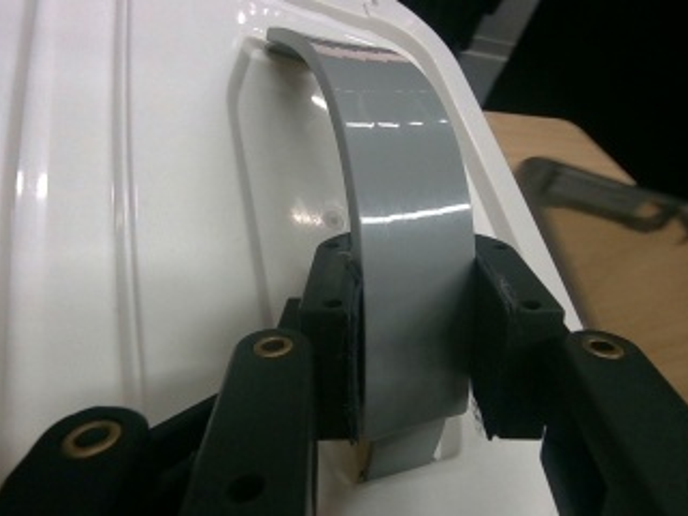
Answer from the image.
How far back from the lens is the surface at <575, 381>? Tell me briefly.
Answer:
About 61 mm.
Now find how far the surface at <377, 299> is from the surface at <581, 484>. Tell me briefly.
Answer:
It comes to 39 mm.
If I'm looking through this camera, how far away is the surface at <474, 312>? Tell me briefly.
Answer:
Maybe 86 mm.
